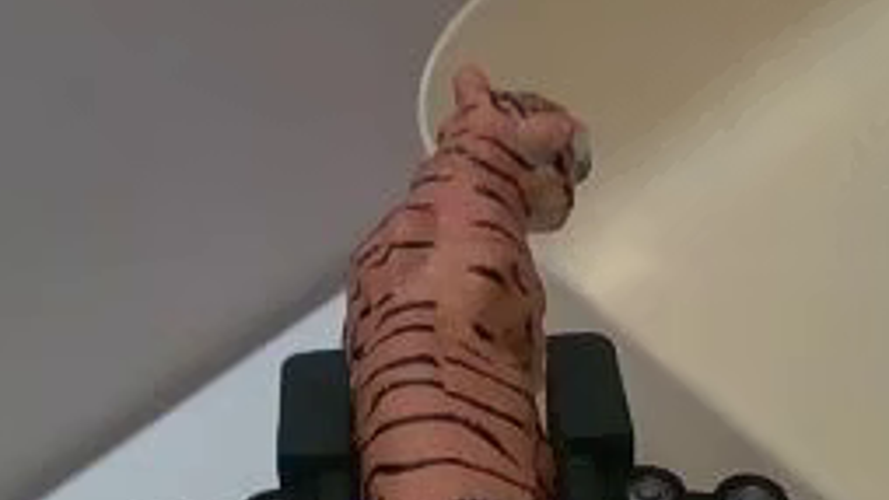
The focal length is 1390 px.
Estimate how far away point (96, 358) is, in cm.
33.3
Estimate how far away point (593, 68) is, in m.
0.333
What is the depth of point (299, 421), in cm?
16.1
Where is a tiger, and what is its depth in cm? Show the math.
Location: (463, 431)
Endpoints: (351, 375), (543, 376)
Apparent span = sqrt((543 - 351)**2 + (376 - 375)**2) = 192 px
True span ~ 2.2 cm
Depth = focal length * true span / apparent span = 1390 * 2.2 / 192 = 15.9 cm
